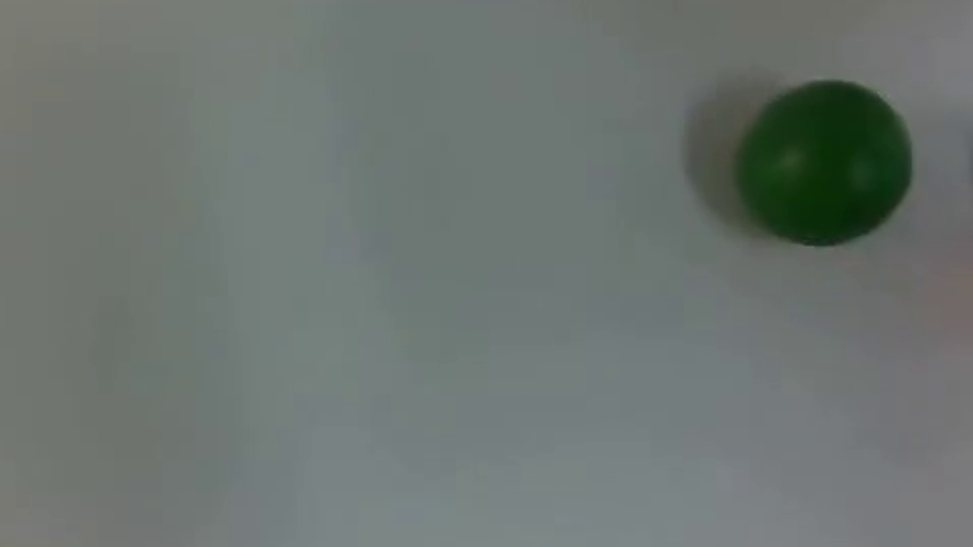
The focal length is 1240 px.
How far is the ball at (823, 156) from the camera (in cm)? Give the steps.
Real span: about 4.3 cm
Endpoints: (823, 80), (823, 247)
Span in the image = 247 - 80 = 167 px
Depth = focal length * real span / span in the image = 1240 * 4.3 / 167 = 31.9 cm
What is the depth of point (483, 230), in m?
0.338
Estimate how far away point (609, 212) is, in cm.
34.7
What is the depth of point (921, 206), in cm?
36.9
